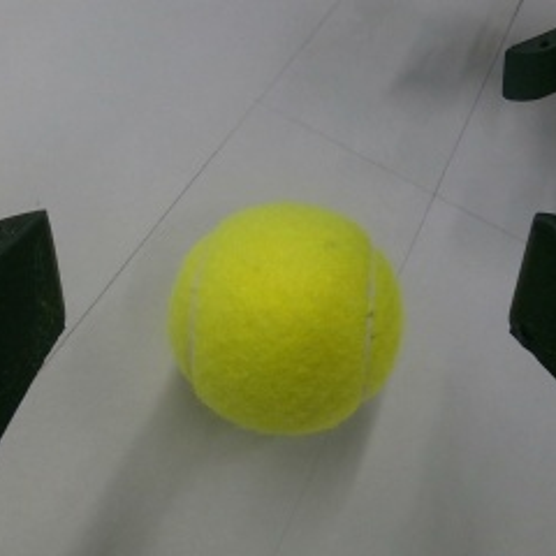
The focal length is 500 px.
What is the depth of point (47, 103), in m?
0.214
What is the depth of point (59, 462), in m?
0.150
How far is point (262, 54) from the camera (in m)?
0.254
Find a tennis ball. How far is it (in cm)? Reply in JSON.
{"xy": [283, 300], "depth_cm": 11.9}
